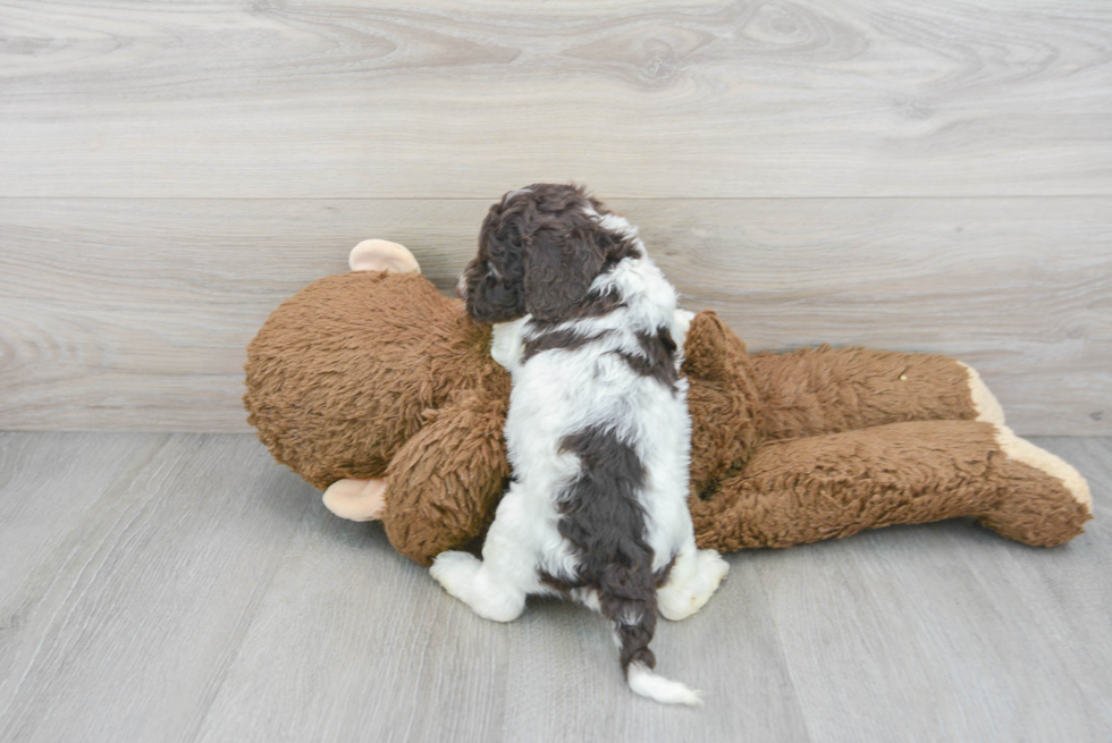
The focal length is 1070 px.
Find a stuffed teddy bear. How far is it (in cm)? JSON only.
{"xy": [755, 428], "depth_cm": 89.7}
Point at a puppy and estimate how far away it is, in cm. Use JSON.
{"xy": [586, 429], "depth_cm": 76.6}
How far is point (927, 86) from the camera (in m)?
0.901
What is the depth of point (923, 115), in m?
0.910
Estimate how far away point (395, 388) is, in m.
0.857
